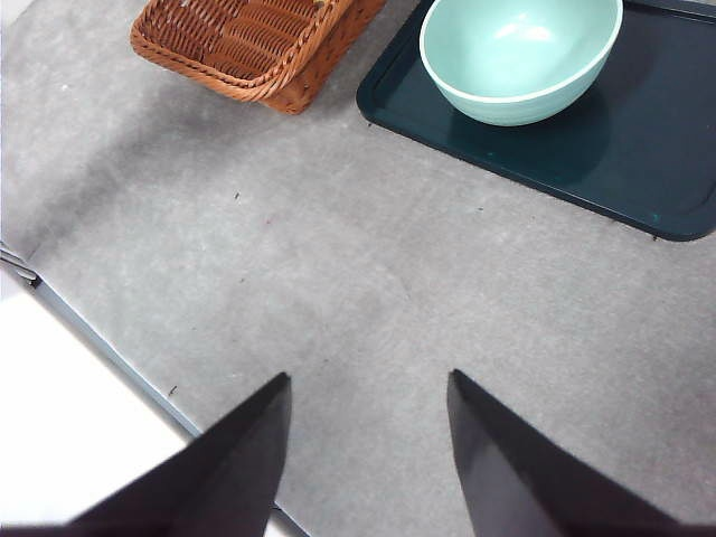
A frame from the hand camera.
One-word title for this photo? Tabletop
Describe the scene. A mottled grey surface holds a brown woven basket at the upper left and a dark tray with a pale green bowl on it at the upper right. Two black gripper fingers reach in from the bottom edge, with nothing between them. A bright white area is visible beyond the surface's edge at the lower left.
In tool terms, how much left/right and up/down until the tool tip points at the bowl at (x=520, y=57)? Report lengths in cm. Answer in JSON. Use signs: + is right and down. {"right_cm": 11.1, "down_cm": -8.1}
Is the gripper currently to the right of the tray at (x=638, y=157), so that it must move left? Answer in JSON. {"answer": false}
